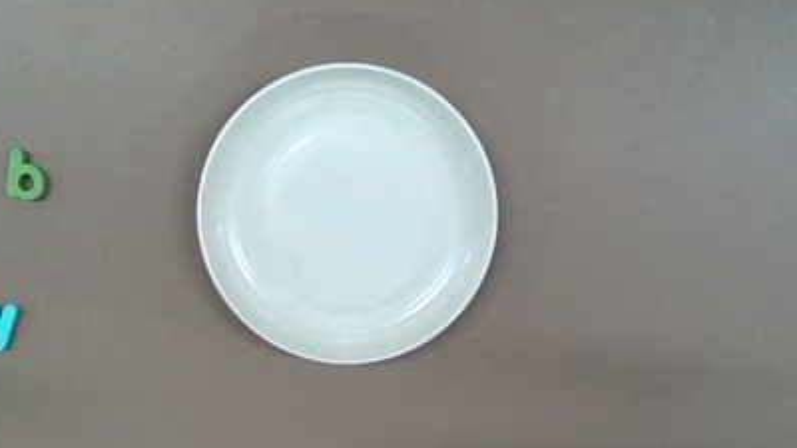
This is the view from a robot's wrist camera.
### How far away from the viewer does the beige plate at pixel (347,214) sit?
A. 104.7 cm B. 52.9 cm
B

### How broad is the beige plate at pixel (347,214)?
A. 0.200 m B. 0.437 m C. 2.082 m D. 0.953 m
A

